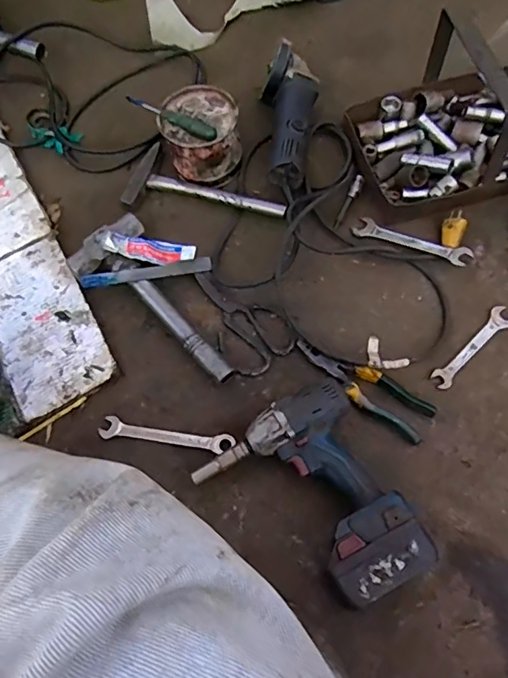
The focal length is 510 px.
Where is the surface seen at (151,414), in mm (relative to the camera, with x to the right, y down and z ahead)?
(-135, 100, 679)

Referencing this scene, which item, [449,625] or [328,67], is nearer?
[449,625]

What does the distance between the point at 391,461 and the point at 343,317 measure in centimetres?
19.9

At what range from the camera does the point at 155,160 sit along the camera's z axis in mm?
792

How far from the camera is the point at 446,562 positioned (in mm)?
590

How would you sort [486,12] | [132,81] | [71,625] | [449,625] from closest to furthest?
1. [71,625]
2. [449,625]
3. [132,81]
4. [486,12]

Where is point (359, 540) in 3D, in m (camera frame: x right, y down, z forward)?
(0.110, 0.210, 0.535)

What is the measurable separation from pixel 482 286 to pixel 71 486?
63.9 cm

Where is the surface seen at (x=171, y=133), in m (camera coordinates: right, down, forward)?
(-0.116, -0.289, 0.720)

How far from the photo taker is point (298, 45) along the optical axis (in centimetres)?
85.6

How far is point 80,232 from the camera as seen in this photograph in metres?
0.747

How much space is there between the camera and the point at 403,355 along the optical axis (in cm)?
67.1

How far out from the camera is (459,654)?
551mm

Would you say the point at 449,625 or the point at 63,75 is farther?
the point at 63,75

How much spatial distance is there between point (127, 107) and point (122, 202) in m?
0.151

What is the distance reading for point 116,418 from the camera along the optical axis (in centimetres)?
67.5

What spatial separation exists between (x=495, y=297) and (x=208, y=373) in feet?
1.304

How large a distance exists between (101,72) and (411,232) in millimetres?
570

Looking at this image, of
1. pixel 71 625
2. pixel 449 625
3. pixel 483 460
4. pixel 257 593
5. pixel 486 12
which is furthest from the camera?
pixel 486 12

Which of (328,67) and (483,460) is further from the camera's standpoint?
(328,67)

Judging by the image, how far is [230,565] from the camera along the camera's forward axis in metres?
0.177

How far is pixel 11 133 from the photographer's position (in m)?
0.826

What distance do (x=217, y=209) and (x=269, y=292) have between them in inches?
6.68
